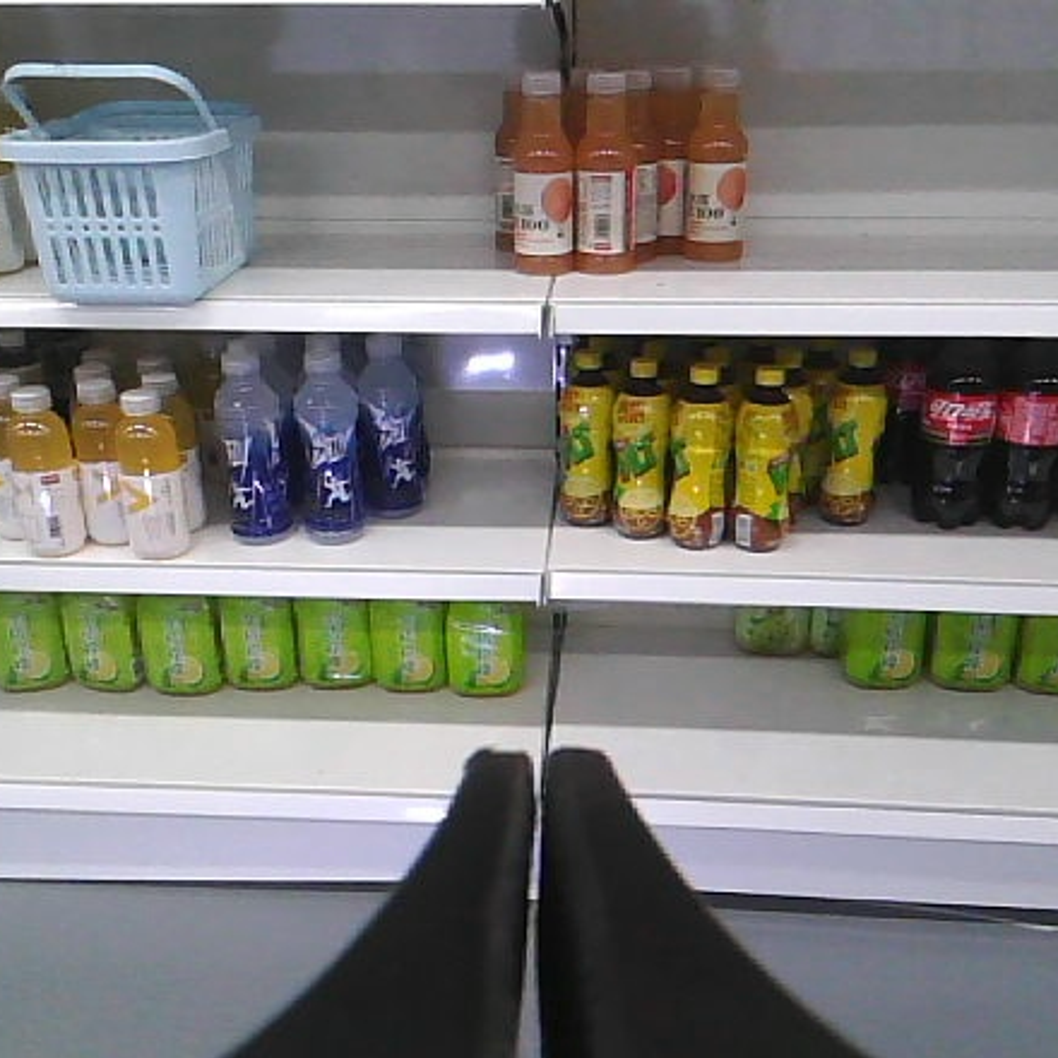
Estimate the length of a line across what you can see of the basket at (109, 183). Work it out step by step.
Physical size ≈ 24.6 cm
Opposite edges: (18, 183), (251, 183)
Apparent size = 251 - 18 = 233 px
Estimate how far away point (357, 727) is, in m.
1.469
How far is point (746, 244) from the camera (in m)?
1.402
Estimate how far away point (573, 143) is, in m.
1.250
